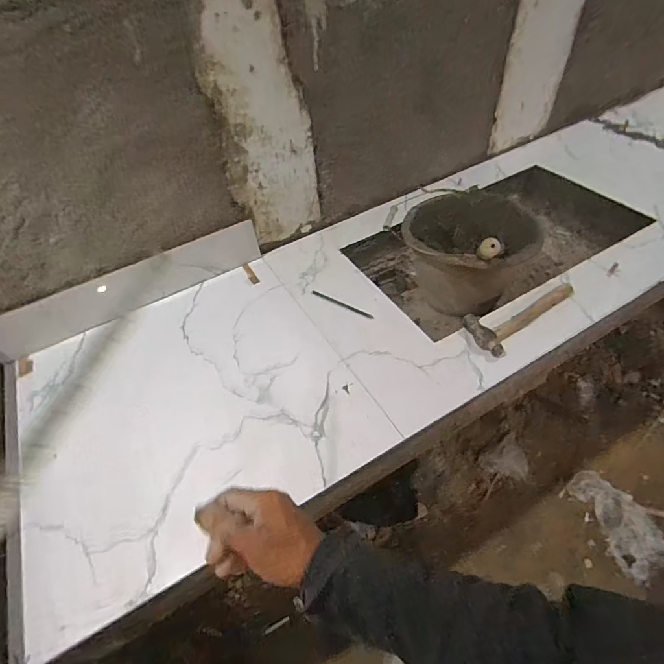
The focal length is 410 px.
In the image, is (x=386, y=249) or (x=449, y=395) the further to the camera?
(x=386, y=249)

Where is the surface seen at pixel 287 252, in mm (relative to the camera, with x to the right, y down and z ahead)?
(-111, -199, 1029)

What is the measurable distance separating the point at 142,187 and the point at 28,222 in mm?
210

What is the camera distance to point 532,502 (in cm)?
128.6

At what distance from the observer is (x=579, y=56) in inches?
47.11

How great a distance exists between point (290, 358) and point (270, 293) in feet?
0.673

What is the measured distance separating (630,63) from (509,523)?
5.032 feet

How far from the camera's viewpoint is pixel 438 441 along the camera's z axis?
1.350m

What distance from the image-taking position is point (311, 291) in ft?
3.074

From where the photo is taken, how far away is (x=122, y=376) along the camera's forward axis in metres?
0.816

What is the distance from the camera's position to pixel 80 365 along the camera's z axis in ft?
2.824

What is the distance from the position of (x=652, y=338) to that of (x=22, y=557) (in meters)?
1.945

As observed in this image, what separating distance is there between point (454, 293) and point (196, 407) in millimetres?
578

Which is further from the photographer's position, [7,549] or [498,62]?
[498,62]

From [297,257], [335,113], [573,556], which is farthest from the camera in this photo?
[573,556]

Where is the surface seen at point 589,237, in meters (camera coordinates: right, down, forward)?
(0.701, -0.258, 1.114)

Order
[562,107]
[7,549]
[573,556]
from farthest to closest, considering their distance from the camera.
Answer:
[562,107], [573,556], [7,549]

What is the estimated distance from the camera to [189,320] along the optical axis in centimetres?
90.2

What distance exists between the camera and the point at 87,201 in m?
0.782

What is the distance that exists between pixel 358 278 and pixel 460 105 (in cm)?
57.2

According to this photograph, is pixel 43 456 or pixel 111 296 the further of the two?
pixel 111 296

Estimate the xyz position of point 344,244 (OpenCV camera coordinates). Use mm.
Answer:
(32, -225, 1049)

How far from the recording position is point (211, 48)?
712mm
